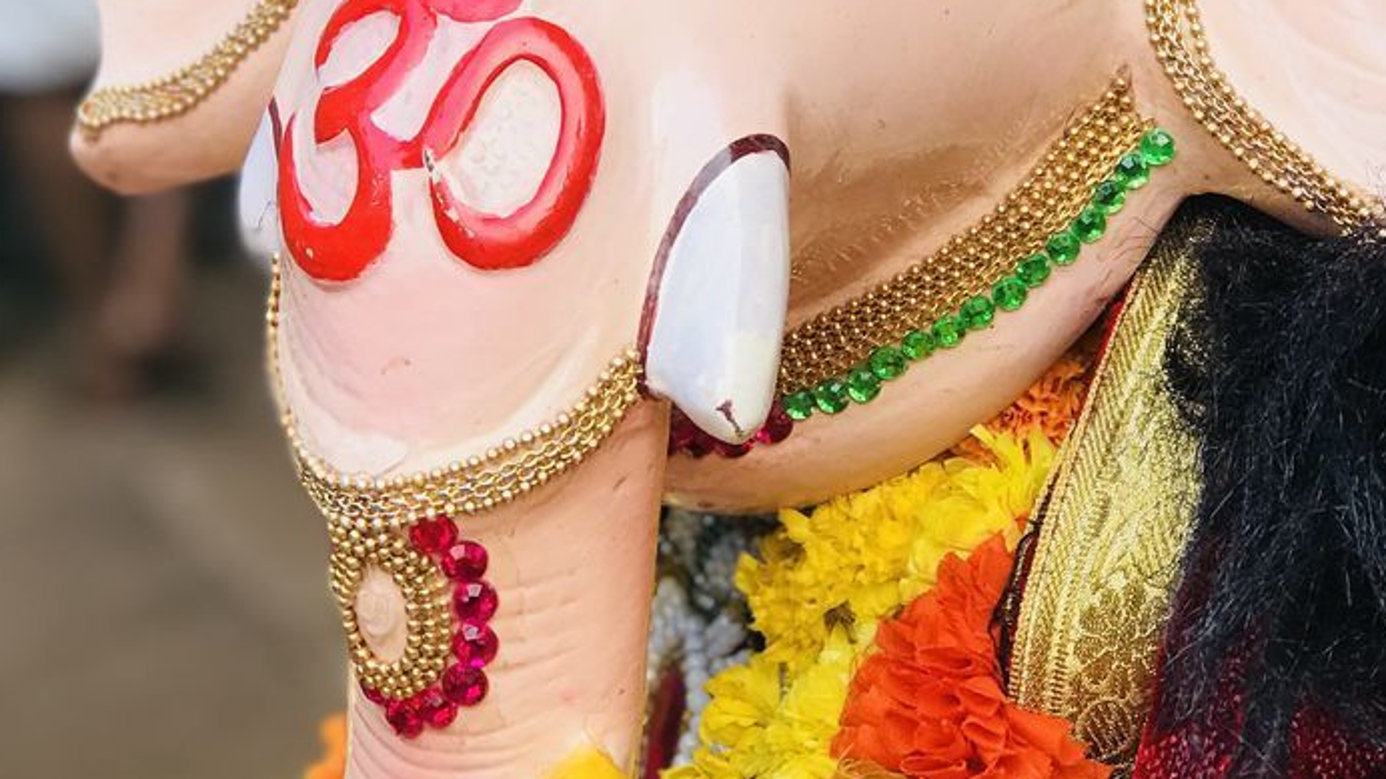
### Find the real distance, not the image one, between the green beaded necklace at (986,297) and the gold beaded chain at (433,493). I need it in m. Format: JSON
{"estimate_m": 0.19}

### Say the depth of the gold beaded chain at (433,493). I need it in m. Format: JSON
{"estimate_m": 1.19}

### I'd like the distance from the camera to the green beaded necklace at (986,297). I need it in m. Format: JSON
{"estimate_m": 1.29}

